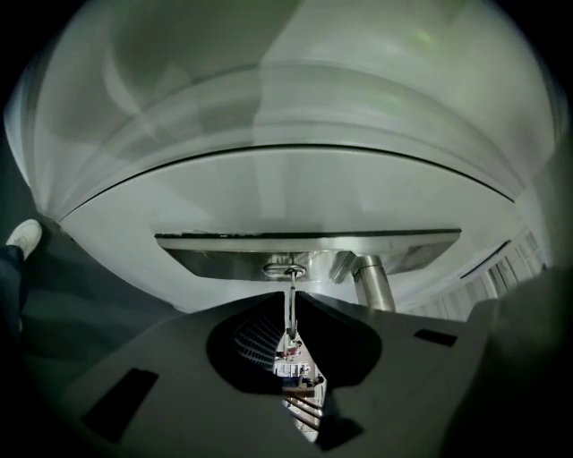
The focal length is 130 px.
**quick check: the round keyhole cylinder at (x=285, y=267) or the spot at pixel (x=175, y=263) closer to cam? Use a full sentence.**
Comparing the round keyhole cylinder at (x=285, y=267) with the spot at pixel (x=175, y=263), the nearer to the camera is the round keyhole cylinder at (x=285, y=267).

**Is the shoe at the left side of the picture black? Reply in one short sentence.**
No, the shoe is white.

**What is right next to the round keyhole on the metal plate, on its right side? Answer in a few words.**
a shiny metal handle

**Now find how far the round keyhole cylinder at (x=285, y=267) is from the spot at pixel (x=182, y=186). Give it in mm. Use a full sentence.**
The real-world distance between the spot at pixel (x=182, y=186) and the round keyhole cylinder at (x=285, y=267) is approximately 102 millimeters.

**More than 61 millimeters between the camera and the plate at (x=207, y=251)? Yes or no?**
yes

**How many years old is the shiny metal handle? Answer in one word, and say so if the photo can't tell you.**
Unknown

